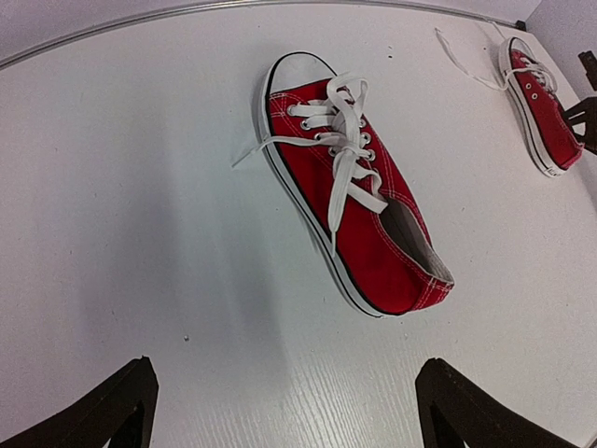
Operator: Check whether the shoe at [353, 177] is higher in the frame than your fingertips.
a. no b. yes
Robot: b
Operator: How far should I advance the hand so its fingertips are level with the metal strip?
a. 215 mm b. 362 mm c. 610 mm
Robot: b
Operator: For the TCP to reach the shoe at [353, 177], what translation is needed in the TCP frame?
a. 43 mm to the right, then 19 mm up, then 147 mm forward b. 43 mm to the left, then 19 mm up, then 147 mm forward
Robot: a
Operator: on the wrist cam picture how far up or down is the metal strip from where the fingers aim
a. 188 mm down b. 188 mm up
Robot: b
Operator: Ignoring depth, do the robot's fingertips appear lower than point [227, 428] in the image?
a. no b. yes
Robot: a
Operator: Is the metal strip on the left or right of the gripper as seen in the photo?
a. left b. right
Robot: a
